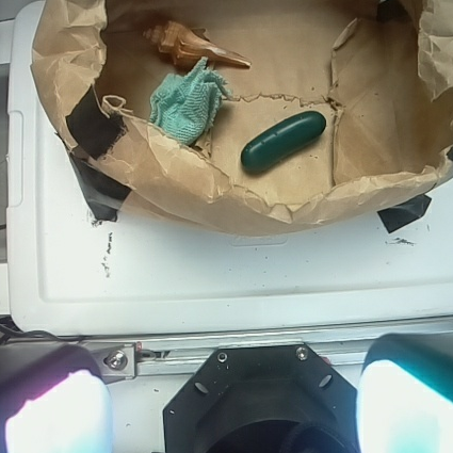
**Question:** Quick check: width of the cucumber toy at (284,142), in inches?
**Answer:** 1 in

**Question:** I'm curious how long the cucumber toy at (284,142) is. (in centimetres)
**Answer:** 7 cm

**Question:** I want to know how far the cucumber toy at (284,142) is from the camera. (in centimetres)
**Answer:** 27 cm

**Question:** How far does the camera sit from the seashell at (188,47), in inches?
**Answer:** 10 in

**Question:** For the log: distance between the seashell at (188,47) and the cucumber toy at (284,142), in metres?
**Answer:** 0.10 m

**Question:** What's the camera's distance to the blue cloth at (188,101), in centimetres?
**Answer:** 26 cm

